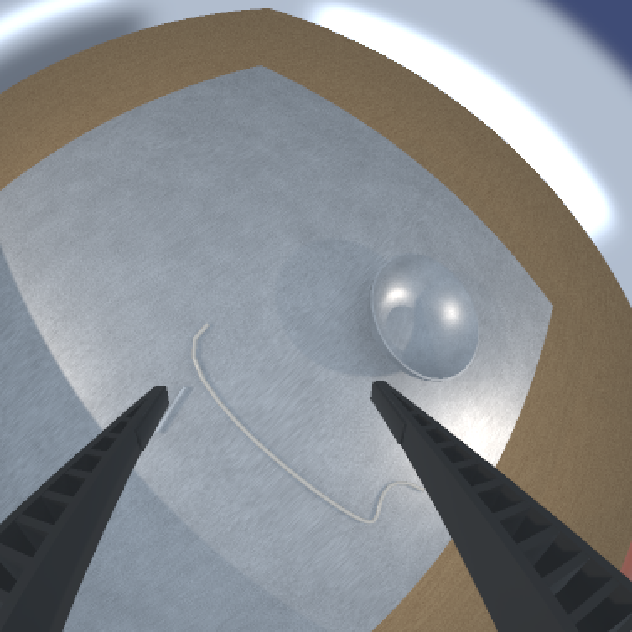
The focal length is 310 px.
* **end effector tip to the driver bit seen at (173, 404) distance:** 26.7 centimeters
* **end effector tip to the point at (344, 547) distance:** 34.0 centimeters
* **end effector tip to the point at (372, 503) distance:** 33.3 centimeters
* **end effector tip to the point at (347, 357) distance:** 30.8 centimeters
